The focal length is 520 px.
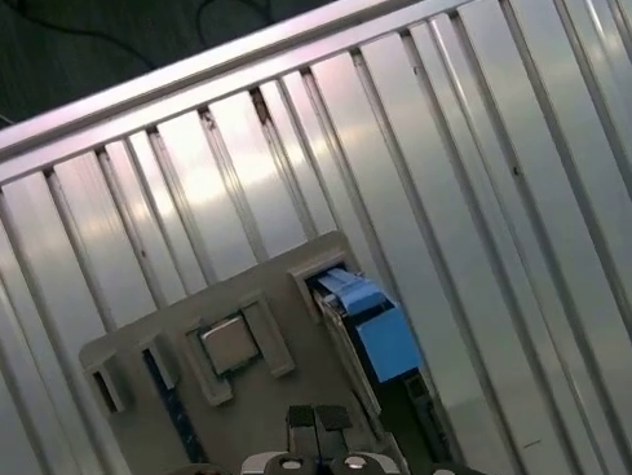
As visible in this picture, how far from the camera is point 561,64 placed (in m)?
0.396

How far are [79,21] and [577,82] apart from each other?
1.130m

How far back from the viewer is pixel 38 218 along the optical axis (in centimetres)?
35.4

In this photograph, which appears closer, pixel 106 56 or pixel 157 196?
pixel 157 196

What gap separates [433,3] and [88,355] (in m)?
0.356

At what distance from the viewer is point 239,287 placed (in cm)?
36.1

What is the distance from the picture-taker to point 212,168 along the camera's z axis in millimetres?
368

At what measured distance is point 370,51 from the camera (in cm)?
38.0

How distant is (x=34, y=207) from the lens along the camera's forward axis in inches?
13.92

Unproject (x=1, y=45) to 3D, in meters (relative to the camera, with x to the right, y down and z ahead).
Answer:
(-0.732, -0.447, 1.133)

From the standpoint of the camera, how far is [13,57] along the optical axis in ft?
3.729

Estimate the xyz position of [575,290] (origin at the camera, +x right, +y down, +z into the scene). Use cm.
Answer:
(19.4, 4.0, 39.6)

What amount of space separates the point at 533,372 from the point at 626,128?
197 millimetres

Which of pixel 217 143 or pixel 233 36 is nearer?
pixel 217 143

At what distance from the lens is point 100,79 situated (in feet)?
3.803

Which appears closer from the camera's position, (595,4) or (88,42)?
(595,4)

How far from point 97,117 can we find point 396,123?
0.718 ft

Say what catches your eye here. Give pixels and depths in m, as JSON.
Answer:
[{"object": "small square processor chip", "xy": [226, 346], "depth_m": 0.350}]
